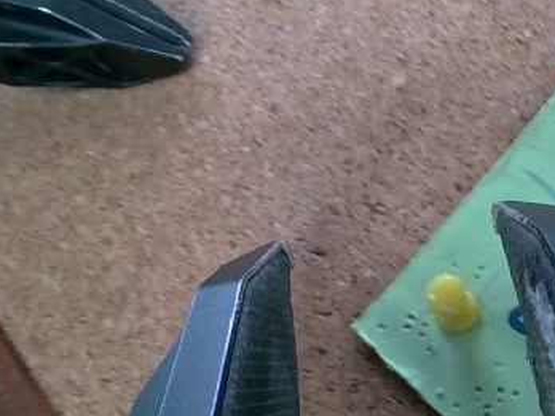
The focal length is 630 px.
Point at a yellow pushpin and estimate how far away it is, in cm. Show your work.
Location: (453, 302)
Edge pixels: (439, 275), (466, 330)
Size in the image = sqrt((466 - 439)^2 + (330 - 275)^2) = 61 px
Real size: about 1.1 cm
Distance = focal length * real size / size in the image = 630 * 1.1 / 61 = 11.4 cm
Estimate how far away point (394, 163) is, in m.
0.129
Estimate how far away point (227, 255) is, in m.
0.128
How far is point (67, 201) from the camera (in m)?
0.144
